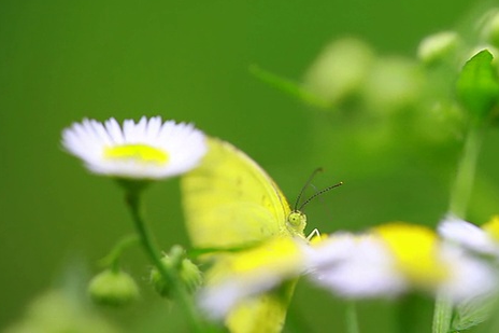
Work out how long the white daisy flower near (395, 264) is.
[A] 29 mm
[B] 84 mm
[C] 50 mm
[D] 17 mm
[D] 17 mm

Before I do anything, I need to know how wide the green stem near (466, 172) is. Use millimeters.
2 mm

